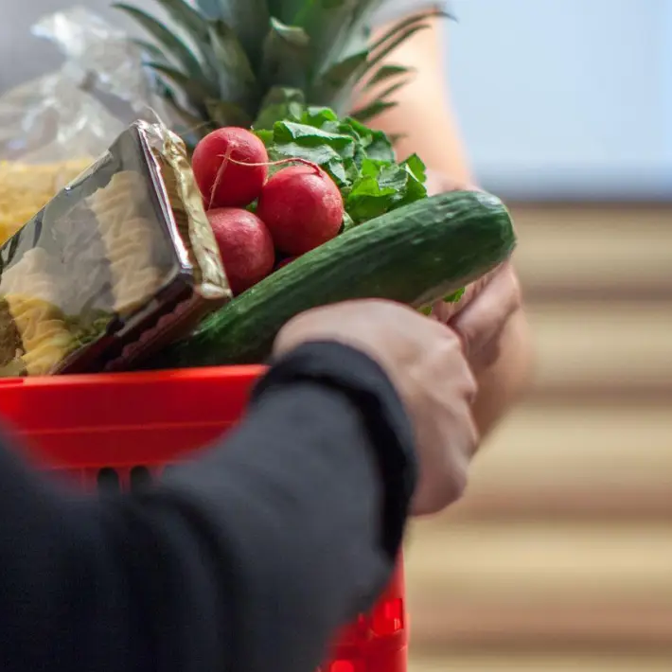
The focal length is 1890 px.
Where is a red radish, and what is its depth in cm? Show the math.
Location: (302, 208)
Edge pixels: (294, 166), (308, 251)
Span in pixels = √((308 − 294)² + (251 − 166)²) = 86 px
Physical span ≈ 4.4 cm
Distance = focal length × physical span ÷ span in pixels = 1890 × 4.4 ÷ 86 = 96.7 cm
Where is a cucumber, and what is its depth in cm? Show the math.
Location: (358, 270)
Edge pixels: (146, 364), (509, 216)
Span in pixels = √((509 − 146)² + (364 − 216)²) = 392 px
Physical span ≈ 19.2 cm
Distance = focal length × physical span ÷ span in pixels = 1890 × 19.2 ÷ 392 = 92.6 cm
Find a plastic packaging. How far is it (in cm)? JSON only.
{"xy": [90, 270], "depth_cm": 91.2}
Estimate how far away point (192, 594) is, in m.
0.710
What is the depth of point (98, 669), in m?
0.698
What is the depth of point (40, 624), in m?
0.691
